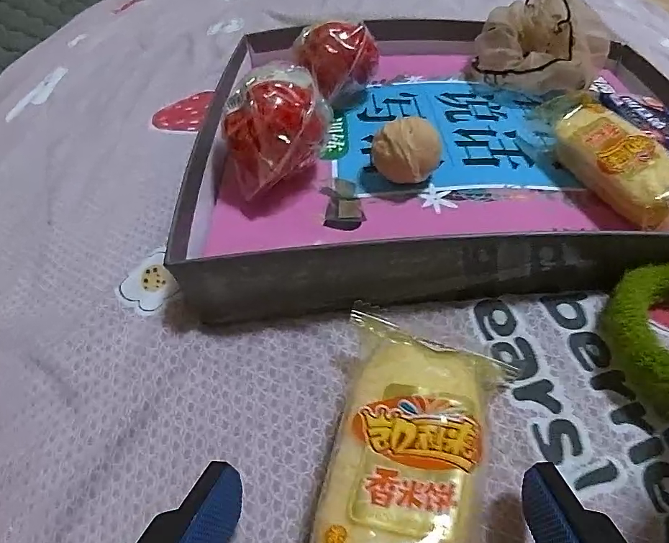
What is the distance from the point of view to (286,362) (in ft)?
0.52

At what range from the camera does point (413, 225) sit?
0.19 metres

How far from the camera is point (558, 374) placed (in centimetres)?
14.2

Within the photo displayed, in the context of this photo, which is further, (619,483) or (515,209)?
(515,209)

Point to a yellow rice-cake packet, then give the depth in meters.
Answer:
[404,505], 0.094 meters

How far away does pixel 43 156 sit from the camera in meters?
0.28

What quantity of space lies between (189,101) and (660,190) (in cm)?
29.5

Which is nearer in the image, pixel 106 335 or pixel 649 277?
pixel 649 277

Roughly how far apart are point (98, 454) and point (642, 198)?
0.796 feet

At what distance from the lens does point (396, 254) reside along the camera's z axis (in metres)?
0.15

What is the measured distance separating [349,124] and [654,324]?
7.51 inches

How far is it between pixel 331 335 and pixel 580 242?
3.95 inches

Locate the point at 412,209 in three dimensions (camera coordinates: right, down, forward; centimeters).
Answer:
(3.5, -2.9, 19.9)

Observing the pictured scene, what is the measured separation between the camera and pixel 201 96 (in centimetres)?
29.8

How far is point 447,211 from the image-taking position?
0.644ft

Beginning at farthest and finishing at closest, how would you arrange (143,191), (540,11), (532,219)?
(540,11) → (143,191) → (532,219)

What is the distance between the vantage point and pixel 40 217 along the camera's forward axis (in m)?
0.23

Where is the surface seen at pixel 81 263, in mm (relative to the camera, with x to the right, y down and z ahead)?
(-126, -9, 196)
